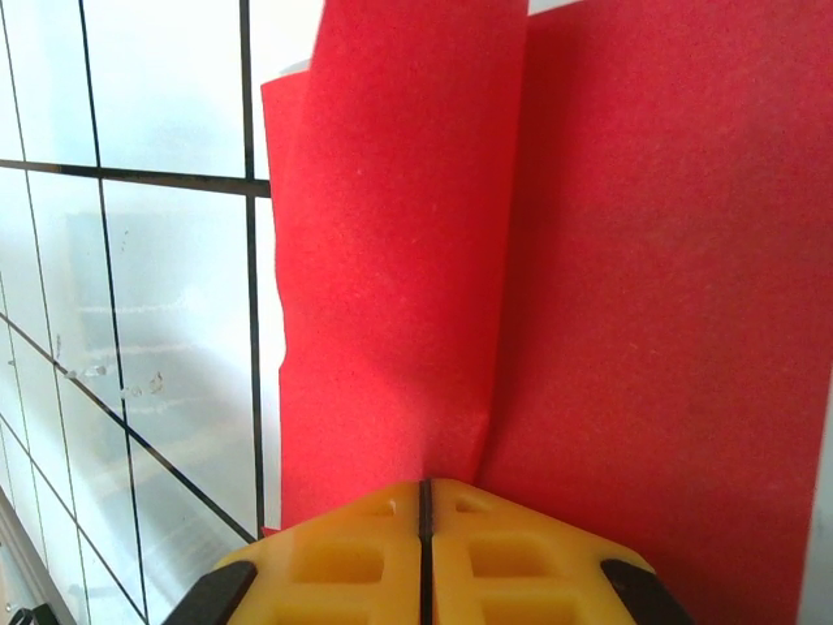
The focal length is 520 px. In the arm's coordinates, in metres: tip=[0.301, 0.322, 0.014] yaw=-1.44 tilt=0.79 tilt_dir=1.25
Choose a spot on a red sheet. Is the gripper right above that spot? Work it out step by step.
Red sheet: at (667, 318)
Spot straight below the gripper: (436, 502)
Offset right in the image ≈ 0.038 m
Offset up in the image ≈ 0.038 m
Image right, in the arm's axes = (cos(yaw), sin(yaw)) = (cos(-1.44), sin(-1.44)) = (0.130, -0.991)
Image up, in the arm's axes = (-sin(yaw), cos(yaw)) = (0.991, 0.130)
Move = offset right * image right + offset up * image up = 0.038 * (0.130, -0.991) + 0.038 * (0.991, 0.130) = (0.043, -0.033) m
Target = tip + move = (0.301, 0.322) + (0.043, -0.033) = (0.344, 0.289) m
Distance to move = sqrt(0.043^2 + (-0.033)^2) = 0.054 m
Lined up (within 0.02 m)? 0.054 >= 0.02, so no
